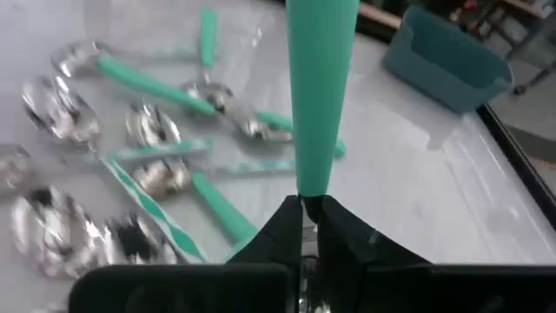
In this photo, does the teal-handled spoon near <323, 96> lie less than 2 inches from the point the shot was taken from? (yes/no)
no
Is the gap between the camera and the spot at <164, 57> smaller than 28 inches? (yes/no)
yes
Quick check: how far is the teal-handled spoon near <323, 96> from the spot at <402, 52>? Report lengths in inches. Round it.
18 inches
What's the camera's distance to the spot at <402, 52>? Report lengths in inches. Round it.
18 inches
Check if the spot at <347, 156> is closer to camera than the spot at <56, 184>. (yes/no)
no
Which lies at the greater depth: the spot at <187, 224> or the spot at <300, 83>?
the spot at <187, 224>
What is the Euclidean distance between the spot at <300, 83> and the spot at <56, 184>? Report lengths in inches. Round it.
8 inches
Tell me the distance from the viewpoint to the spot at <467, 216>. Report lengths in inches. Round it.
13 inches
